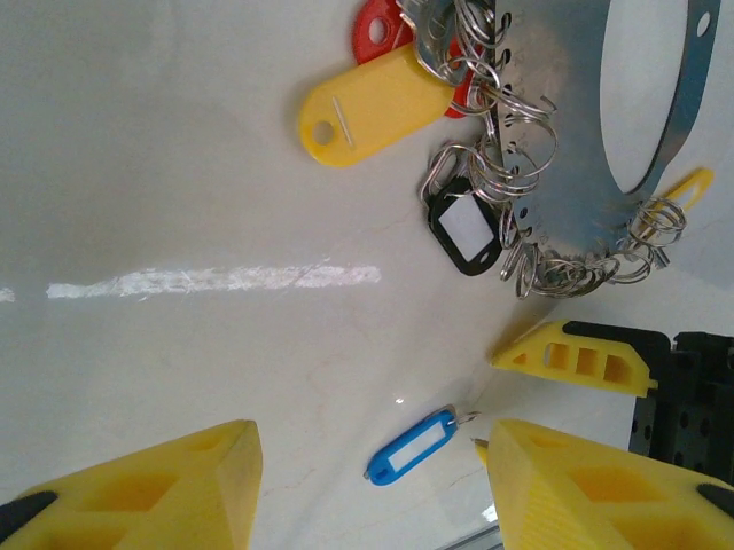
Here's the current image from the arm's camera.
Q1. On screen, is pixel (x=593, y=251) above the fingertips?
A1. Yes

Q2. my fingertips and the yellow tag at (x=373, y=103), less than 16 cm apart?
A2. Yes

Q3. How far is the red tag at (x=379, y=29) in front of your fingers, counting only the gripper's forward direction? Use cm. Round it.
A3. 6 cm

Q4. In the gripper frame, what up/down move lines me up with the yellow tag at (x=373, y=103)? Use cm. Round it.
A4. Up: 6 cm

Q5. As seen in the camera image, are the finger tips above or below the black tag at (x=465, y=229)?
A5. Below

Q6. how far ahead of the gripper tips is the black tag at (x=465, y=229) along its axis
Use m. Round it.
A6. 0.08 m

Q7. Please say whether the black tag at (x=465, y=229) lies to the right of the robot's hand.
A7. Yes

